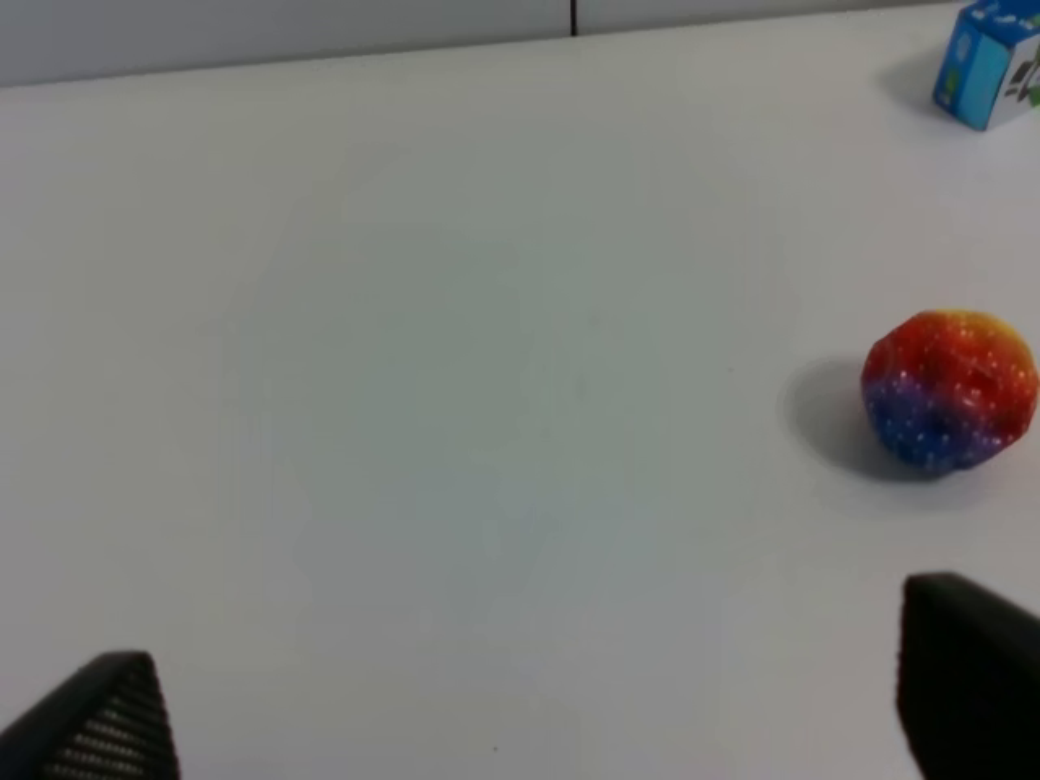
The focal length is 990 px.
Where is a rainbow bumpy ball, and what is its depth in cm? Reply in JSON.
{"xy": [949, 390], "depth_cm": 41.4}
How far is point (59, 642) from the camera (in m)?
0.42
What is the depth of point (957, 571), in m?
0.41
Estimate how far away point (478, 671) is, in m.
0.40
